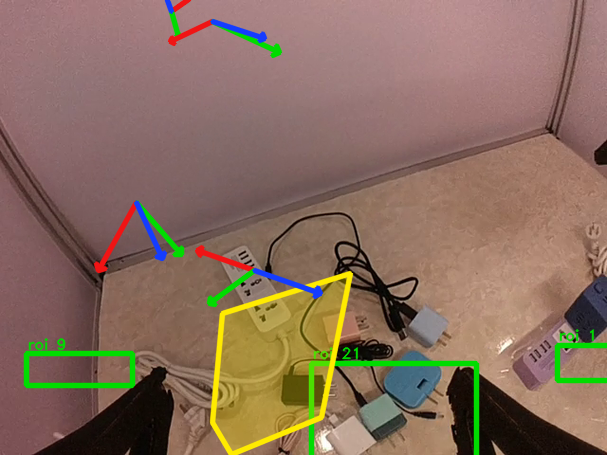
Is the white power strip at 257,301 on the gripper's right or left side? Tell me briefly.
Left, no doubt.
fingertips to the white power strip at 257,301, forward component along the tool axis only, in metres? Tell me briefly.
Around 0.300 m to go.
